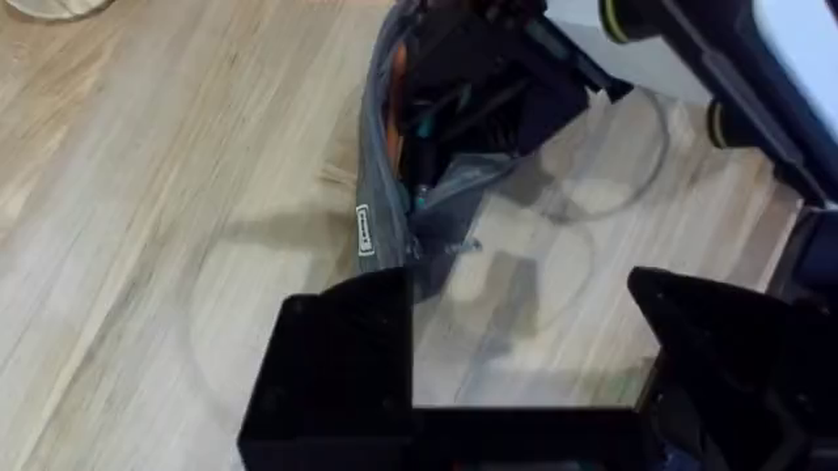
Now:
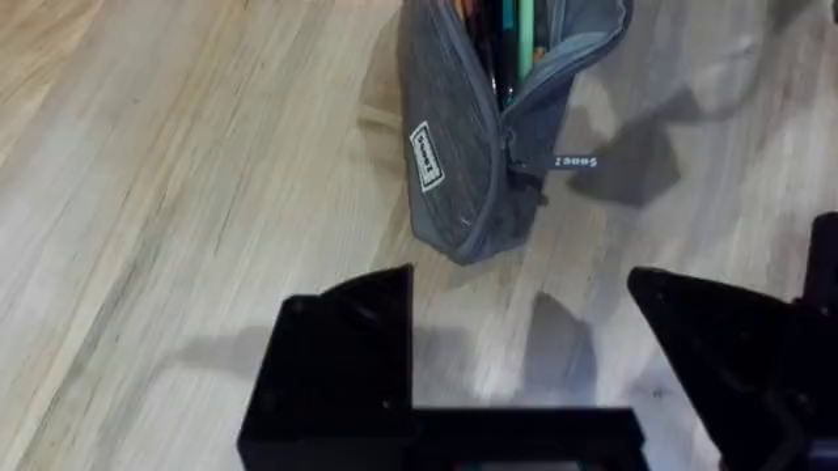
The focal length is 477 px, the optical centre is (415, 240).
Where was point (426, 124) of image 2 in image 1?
[366, 207]
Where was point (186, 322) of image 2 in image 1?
[172, 330]
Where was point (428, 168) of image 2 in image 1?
[365, 240]
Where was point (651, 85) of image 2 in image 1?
[574, 164]
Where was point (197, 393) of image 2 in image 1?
[177, 382]
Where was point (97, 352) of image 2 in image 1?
[105, 346]
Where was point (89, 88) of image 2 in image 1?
[99, 131]
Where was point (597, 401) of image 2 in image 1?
hidden
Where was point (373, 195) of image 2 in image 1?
[325, 242]
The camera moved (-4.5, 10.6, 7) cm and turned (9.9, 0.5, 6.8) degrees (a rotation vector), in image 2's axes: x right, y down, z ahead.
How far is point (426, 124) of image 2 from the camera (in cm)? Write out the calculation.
Match in image 1: (366, 207)
Lens distortion: small
Without the rotation = (366, 207) rotated by (-9.9, -0.5, -6.8) degrees = (363, 296)
Disparity in y = 296 - 124 = 172 px
Pixels from centre = 296 - 240 = 56 px
Depth = (focal length * move down - pixels from centre * move ahead) / disparity = (477 * 10.6 - 56 * 7) / 172 = (5056.2 - 392) / 172 = 4664.2 / 172 = 27.1 cm
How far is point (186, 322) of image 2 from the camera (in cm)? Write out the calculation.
Match in image 1: (172, 330)
Lens distortion: small
Without the rotation = (172, 330) rotated by (-9.9, -0.5, -6.8) degrees = (171, 450)
Disparity in y = 450 - 322 = 128 px
Pixels from centre = 450 - 240 = 210 px
Depth = (focal length * move down - pixels from centre * move ahead) / disparity = (477 * 10.6 - 210 * 7) / 128 = (5056.2 - 1470) / 128 = 3586.2 / 128 = 28.0 cm
